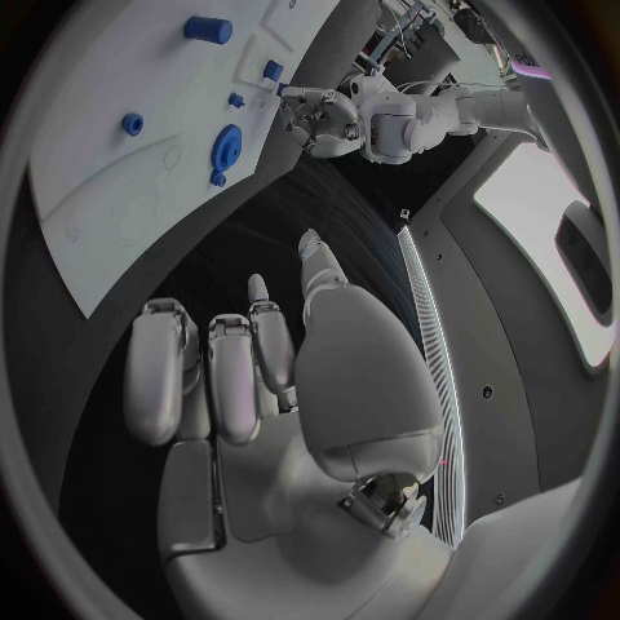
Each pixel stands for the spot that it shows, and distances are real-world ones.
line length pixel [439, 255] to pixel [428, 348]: 3.3 feet
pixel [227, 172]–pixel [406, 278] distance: 7.3 feet
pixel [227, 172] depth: 0.8 feet
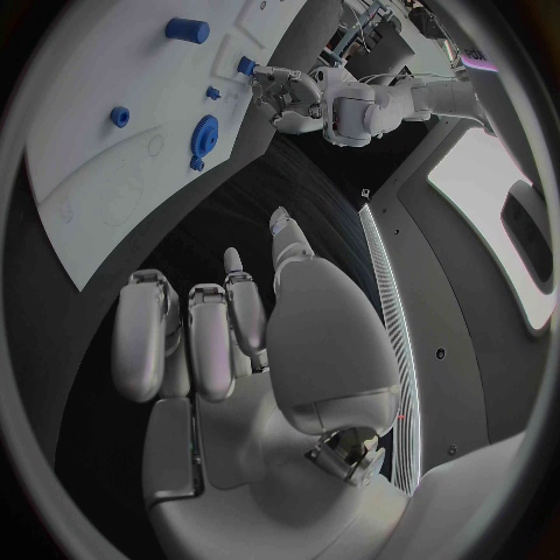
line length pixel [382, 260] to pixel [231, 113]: 6.8 feet
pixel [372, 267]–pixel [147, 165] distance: 7.1 feet
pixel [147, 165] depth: 0.4 feet
